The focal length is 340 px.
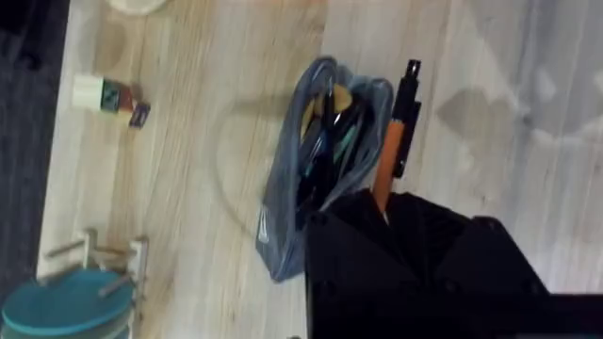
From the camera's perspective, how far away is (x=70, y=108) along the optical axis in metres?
0.43

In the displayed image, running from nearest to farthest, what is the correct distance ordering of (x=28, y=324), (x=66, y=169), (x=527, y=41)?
(x=28, y=324), (x=527, y=41), (x=66, y=169)

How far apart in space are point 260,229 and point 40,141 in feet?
4.62

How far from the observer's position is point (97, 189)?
428mm

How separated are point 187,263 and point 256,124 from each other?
0.19m

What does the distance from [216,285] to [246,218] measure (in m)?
0.09

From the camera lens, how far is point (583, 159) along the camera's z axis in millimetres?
381

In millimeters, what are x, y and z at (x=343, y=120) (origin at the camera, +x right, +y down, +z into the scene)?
(47, -56, 365)

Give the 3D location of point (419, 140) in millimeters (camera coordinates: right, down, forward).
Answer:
(139, -37, 395)

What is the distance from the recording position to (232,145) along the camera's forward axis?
0.41m

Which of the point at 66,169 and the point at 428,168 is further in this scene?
the point at 66,169

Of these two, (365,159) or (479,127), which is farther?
(479,127)

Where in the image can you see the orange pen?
[388, 161]

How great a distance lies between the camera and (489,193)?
391 mm

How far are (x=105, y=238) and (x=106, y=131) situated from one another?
13.4 centimetres

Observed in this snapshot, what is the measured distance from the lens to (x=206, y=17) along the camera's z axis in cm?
40.9

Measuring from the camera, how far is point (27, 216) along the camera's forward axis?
1.38 meters

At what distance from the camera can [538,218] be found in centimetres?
38.7
